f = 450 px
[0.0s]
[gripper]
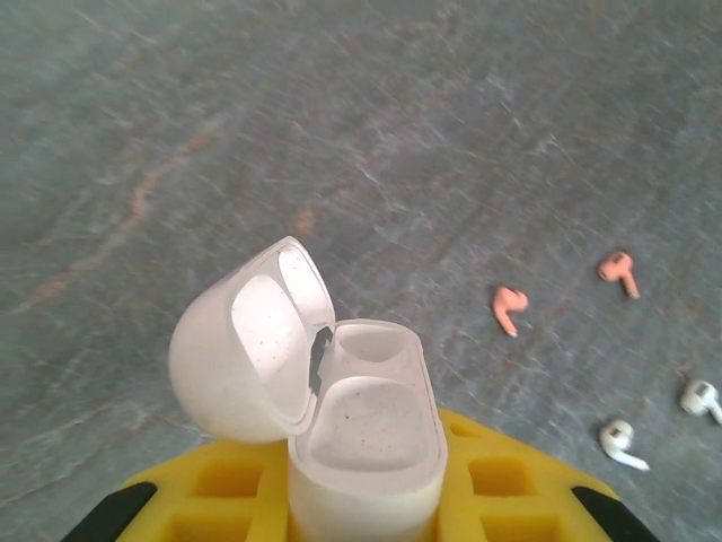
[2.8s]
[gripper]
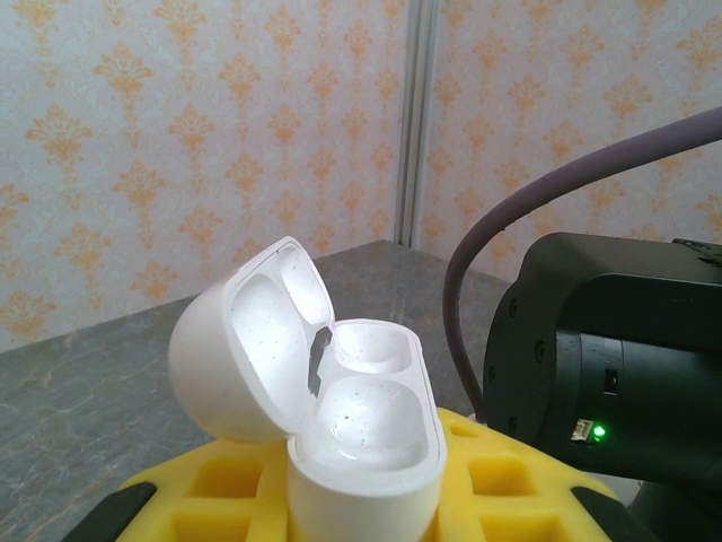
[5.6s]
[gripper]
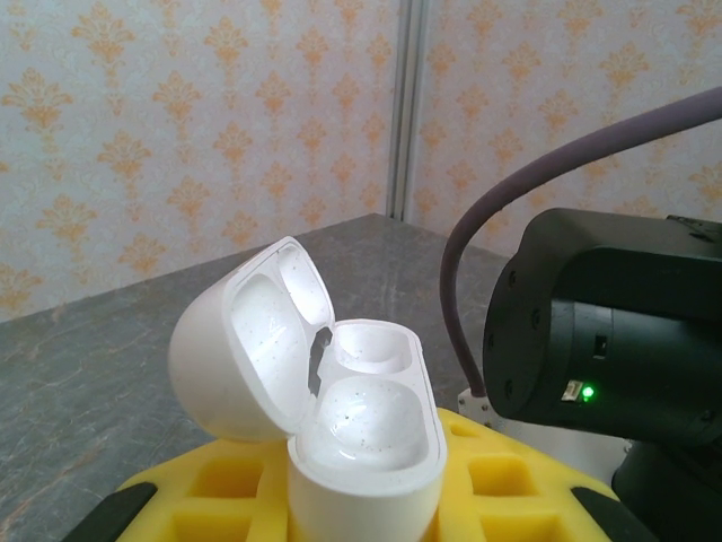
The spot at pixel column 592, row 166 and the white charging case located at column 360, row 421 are 27.0 in apart.
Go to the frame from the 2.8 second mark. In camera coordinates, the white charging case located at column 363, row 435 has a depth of 2.5 in.
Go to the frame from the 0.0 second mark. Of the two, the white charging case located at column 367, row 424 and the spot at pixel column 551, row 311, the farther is the spot at pixel column 551, row 311.
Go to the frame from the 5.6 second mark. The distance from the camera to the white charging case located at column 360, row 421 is 2.5 in.
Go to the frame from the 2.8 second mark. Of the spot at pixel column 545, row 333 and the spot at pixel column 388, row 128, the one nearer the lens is the spot at pixel column 545, row 333.
